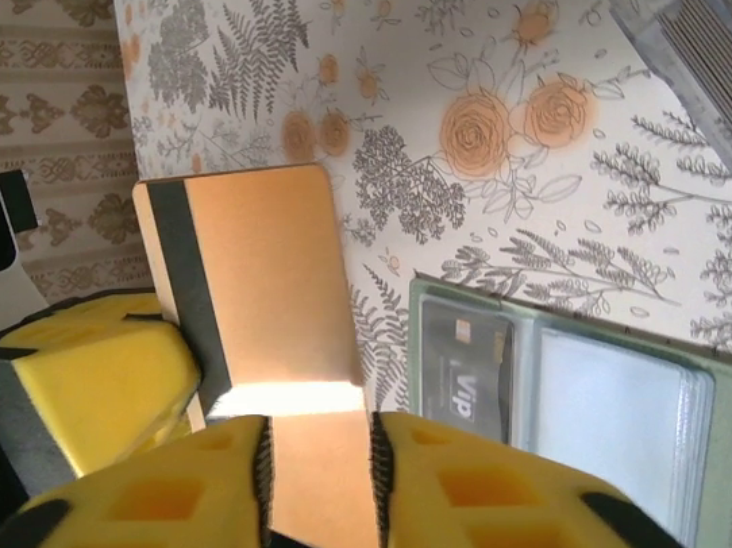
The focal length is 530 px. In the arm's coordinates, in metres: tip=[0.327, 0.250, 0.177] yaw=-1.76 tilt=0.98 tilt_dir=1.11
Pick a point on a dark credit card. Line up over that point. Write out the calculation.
Dark credit card: at (466, 344)
Spot straight below the gripper: (697, 274)
Error right in the image ≈ -0.091 m
Error up in the image ≈ -0.055 m
Image right, in the arm's axes = (cos(yaw), sin(yaw)) = (cos(-1.76), sin(-1.76)) = (-0.188, -0.982)
Image up, in the arm's axes = (-sin(yaw), cos(yaw)) = (0.982, -0.188)
Move = error right × image right + error up × image up = -0.091 × (-0.188, -0.982) + (-0.055) × (0.982, -0.188) = (-0.037, 0.100) m
Goal = tip + move = (0.327, 0.250) + (-0.037, 0.100) = (0.290, 0.350) m
Distance to move = √((-0.037)² + 0.100²) = 0.107 m
Already lined up (within 0.02 m)? 0.107 ≥ 0.02, so no
